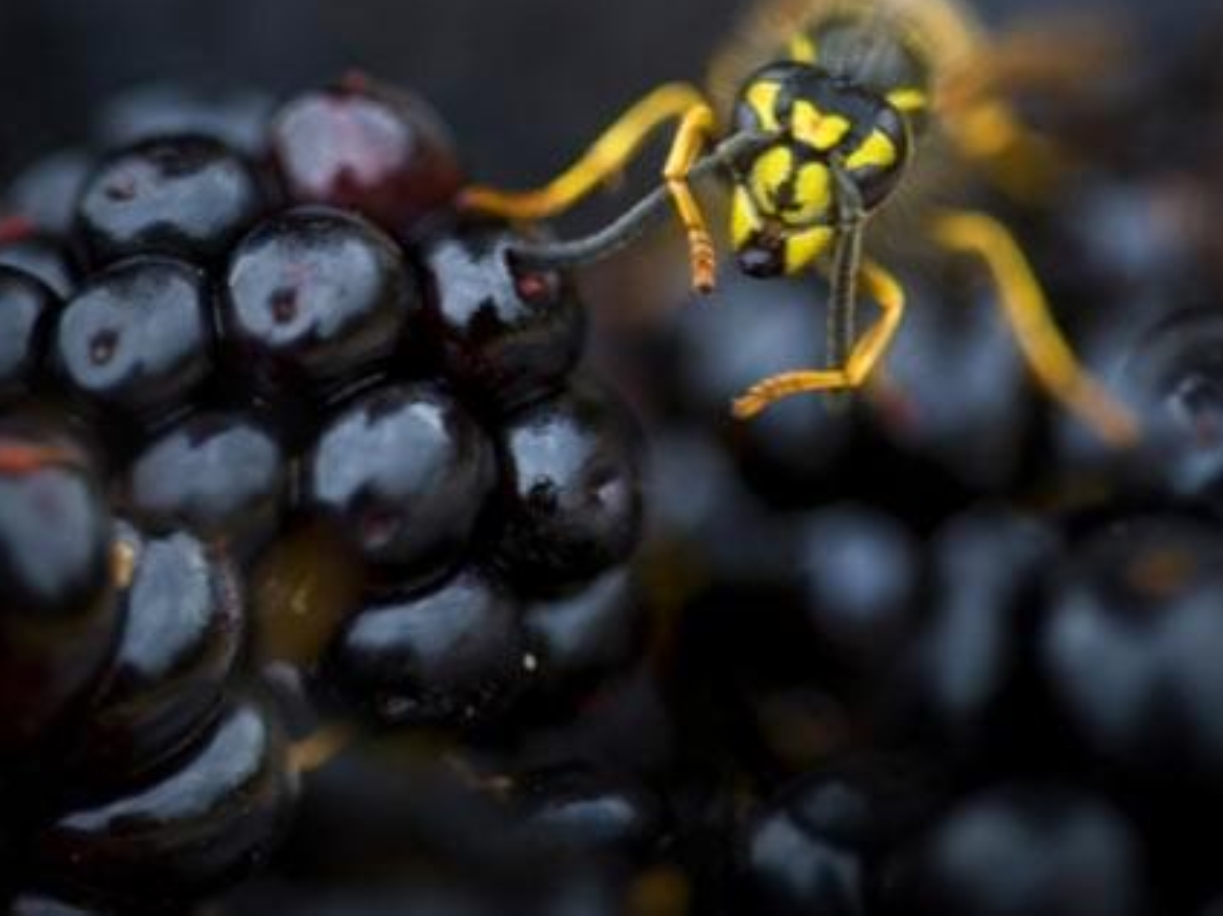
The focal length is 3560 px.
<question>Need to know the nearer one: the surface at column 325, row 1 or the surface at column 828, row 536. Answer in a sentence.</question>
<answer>Of the surface at column 325, row 1 and the surface at column 828, row 536, the one in front from the camera's view is the surface at column 828, row 536.</answer>
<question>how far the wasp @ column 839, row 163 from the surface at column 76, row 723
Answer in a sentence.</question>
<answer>Measured in 3D, the distance from the wasp @ column 839, row 163 to the surface at column 76, row 723 is 1.8 cm.</answer>
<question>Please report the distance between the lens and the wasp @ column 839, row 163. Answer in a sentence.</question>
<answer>As far as I can tell, the wasp @ column 839, row 163 is 6.5 cm from the camera.</answer>
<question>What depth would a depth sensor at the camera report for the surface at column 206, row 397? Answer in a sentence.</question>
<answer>The depth of the surface at column 206, row 397 is 6.0 cm.</answer>
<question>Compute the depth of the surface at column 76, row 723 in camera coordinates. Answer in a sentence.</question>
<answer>Seen from the camera, the surface at column 76, row 723 lies at a depth of 5.7 cm.</answer>
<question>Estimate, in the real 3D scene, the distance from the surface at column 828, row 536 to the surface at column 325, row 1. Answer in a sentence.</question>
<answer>The direct distance between the surface at column 828, row 536 and the surface at column 325, row 1 works out to 2.7 cm.</answer>
